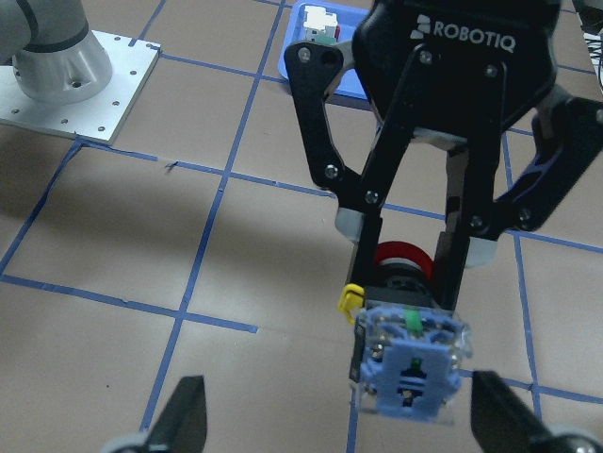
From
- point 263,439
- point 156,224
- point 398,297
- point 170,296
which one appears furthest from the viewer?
point 156,224

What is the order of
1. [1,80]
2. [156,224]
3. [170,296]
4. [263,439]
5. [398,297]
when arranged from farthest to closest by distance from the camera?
[1,80]
[156,224]
[170,296]
[263,439]
[398,297]

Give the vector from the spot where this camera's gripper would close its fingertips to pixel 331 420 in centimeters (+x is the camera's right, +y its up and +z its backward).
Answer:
(2.2, -17.7, -37.2)

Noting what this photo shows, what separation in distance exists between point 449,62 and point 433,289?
9.7 centimetres

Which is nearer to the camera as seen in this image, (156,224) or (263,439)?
(263,439)

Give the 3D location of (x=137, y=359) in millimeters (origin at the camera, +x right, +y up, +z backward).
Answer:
(-206, -164, -541)

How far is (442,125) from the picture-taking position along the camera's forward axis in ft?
0.600

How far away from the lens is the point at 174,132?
2.415 feet

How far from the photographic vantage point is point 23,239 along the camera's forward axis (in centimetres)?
60.5

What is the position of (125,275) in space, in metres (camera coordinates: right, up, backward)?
(-0.242, -0.066, -0.596)

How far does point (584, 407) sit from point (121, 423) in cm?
58.7

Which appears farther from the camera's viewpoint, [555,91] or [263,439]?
[263,439]

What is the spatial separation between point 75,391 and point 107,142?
381mm

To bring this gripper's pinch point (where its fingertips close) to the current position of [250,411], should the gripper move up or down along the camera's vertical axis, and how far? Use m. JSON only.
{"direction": "down", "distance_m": 0.164}

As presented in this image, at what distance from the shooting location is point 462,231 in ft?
0.617

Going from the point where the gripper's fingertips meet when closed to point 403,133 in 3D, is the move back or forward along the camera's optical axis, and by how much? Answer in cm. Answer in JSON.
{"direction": "forward", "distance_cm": 2.3}

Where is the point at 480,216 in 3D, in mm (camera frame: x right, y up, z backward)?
(76, 4, -187)

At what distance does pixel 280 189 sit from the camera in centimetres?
70.2

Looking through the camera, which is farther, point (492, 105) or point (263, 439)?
point (263, 439)

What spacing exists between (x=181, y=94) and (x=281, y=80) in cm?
18.8

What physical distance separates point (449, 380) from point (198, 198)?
0.570m

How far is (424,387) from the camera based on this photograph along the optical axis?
6.17 inches

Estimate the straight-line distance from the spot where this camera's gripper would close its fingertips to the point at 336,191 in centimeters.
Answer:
7.8

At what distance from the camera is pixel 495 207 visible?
0.187 m

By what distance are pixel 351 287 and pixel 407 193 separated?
56.4 cm

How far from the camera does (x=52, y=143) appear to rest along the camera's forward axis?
0.693 metres

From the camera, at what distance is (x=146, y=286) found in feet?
1.940
